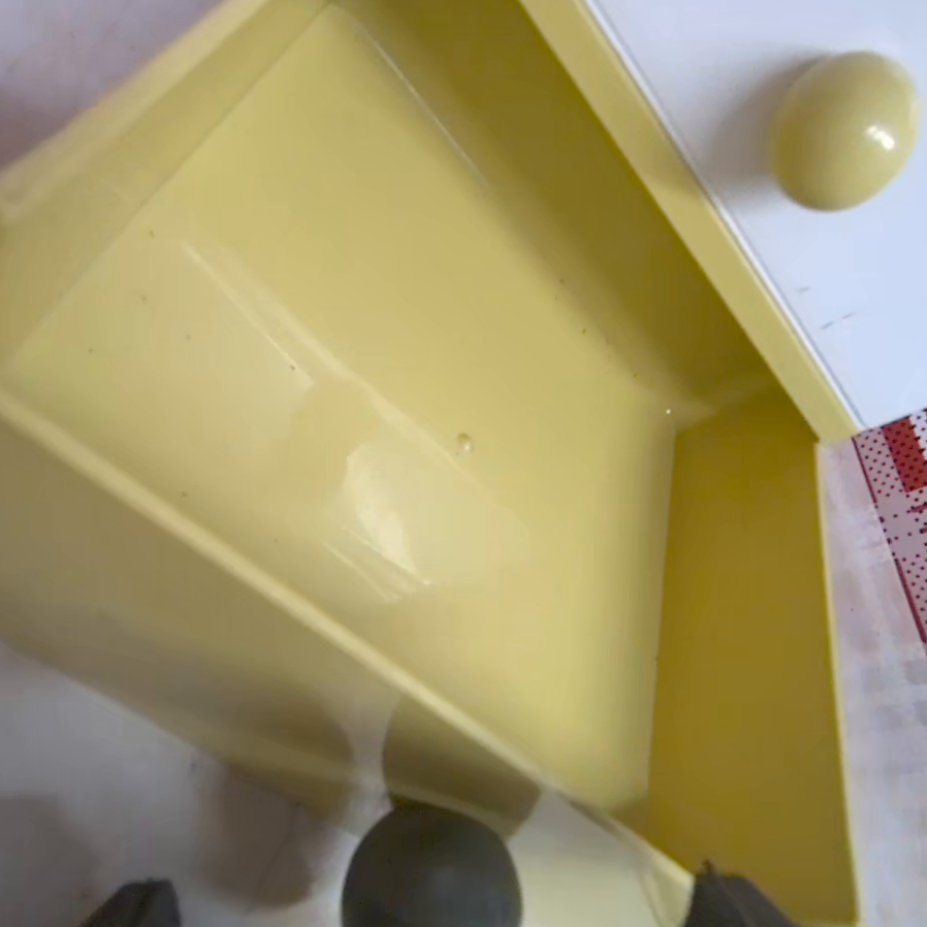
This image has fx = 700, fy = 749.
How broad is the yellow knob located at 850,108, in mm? 27
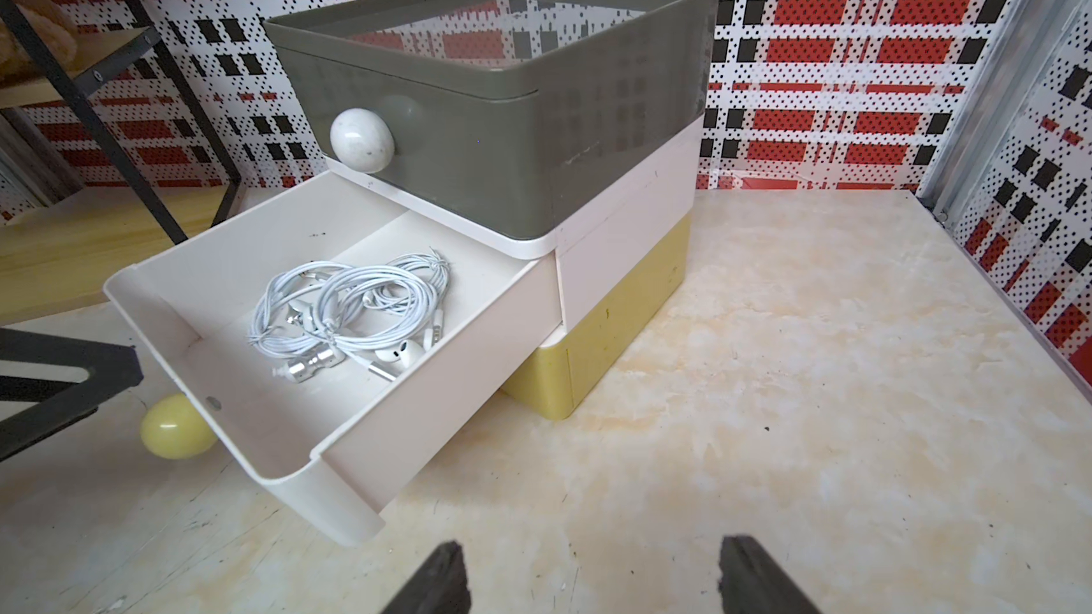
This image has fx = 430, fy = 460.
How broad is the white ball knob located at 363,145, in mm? 28
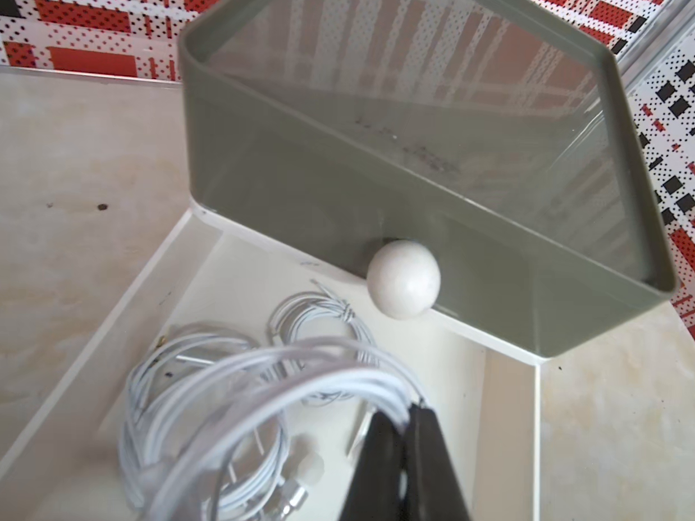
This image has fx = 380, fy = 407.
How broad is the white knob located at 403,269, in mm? 28
